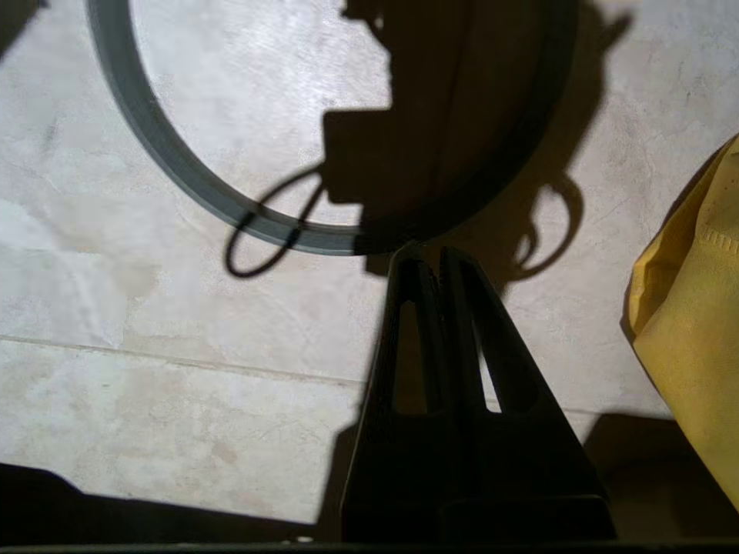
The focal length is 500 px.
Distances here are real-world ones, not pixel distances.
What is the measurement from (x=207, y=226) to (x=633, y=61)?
28.3cm

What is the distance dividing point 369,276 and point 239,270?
0.292ft

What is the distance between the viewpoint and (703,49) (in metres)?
0.281

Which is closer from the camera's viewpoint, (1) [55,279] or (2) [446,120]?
(2) [446,120]

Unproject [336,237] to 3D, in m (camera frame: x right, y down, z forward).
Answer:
(-0.021, -0.026, 0.330)

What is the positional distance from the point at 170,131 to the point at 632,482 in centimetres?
45.0

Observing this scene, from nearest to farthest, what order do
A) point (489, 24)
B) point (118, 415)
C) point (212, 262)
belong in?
point (489, 24)
point (212, 262)
point (118, 415)

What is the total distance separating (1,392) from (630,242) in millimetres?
480

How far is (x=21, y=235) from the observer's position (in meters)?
0.337

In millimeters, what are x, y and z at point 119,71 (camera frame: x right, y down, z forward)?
(-139, -115, 284)

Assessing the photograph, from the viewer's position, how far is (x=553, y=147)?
0.307 meters

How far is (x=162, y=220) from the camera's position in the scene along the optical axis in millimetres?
330

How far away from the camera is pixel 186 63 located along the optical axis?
0.942 feet

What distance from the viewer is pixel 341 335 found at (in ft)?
1.208

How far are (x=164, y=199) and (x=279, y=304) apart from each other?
3.99 inches

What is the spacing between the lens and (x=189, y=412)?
0.399m

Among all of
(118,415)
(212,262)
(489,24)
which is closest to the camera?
(489,24)

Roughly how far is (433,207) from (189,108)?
159mm

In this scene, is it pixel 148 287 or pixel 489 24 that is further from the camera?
pixel 148 287

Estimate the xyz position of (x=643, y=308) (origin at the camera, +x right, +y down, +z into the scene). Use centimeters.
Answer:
(19.3, 2.3, 33.8)

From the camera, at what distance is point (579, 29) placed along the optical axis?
0.277 meters

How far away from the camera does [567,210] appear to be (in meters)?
0.325

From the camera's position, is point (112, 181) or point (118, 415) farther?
point (118, 415)
